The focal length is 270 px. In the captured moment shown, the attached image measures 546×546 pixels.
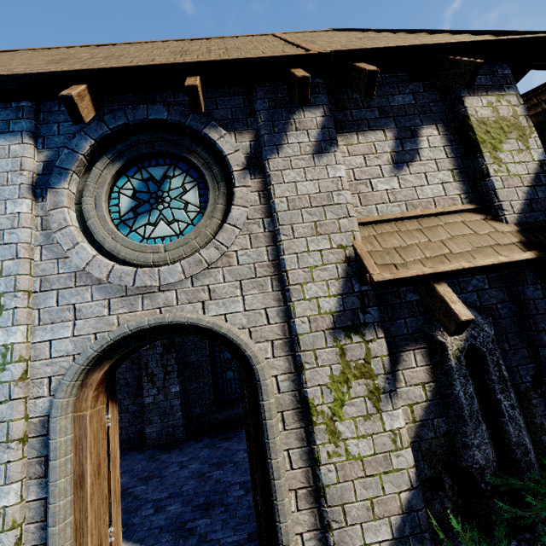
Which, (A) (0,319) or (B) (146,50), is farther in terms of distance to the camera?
(B) (146,50)

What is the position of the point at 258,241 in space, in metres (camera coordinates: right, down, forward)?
(-0.17, -0.40, 3.38)

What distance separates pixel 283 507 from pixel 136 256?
3.11 meters

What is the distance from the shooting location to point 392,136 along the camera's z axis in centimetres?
395

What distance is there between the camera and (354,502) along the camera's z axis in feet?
8.87

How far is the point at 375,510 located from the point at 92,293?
12.3ft

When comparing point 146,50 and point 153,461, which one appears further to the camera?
point 153,461

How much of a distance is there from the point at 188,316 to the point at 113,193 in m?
2.08

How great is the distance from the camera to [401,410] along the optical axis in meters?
2.95

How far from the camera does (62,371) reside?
292 centimetres

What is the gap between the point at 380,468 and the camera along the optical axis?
278cm

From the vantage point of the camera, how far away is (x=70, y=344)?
2.99 meters

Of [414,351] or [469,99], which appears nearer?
[414,351]

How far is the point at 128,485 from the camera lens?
219 inches

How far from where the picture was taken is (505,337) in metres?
3.38

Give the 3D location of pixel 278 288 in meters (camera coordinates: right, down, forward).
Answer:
(0.07, 0.19, 3.25)

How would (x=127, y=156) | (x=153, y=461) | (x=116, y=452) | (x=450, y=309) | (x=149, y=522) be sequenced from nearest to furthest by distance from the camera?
(x=450, y=309), (x=116, y=452), (x=127, y=156), (x=149, y=522), (x=153, y=461)

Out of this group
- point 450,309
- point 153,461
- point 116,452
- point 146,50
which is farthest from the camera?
point 153,461

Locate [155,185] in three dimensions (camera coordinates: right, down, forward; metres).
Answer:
(-1.60, -1.20, 3.73)

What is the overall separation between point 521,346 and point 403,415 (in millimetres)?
1741

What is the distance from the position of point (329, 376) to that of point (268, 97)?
3.66 m

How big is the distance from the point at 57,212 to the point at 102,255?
27.7 inches

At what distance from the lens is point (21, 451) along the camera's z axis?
2.68 meters
